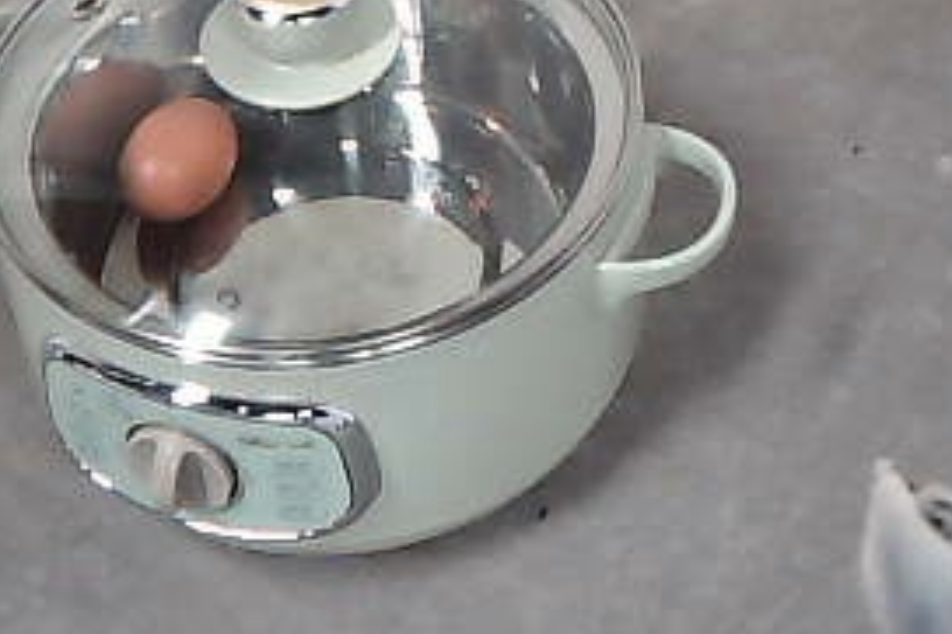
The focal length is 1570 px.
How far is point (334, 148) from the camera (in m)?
0.657
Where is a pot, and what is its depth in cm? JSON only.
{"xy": [316, 376], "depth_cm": 48.9}
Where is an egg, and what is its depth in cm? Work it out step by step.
Position in the image: (180, 152)
Opposite edges: (178, 99), (178, 218)
Size in pixels = 218 - 99 = 119 px
Physical size ≈ 4.7 cm
Distance from the camera = focal length × physical size / size in pixels = 1570 × 4.7 / 119 = 62.0 cm
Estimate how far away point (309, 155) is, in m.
0.659
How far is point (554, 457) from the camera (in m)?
0.571
